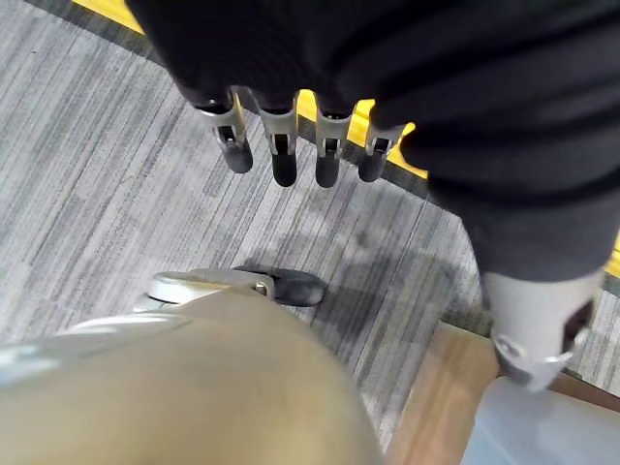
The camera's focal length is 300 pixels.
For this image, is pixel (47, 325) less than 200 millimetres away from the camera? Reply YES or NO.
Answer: NO
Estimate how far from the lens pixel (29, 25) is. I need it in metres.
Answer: It's 0.522 metres away.
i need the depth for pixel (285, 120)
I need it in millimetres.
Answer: Maybe 151 millimetres.
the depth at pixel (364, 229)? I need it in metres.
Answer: The depth is 0.577 metres.
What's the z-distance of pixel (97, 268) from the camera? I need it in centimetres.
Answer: Looks like 52.6 centimetres.
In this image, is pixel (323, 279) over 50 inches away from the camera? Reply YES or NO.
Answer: NO
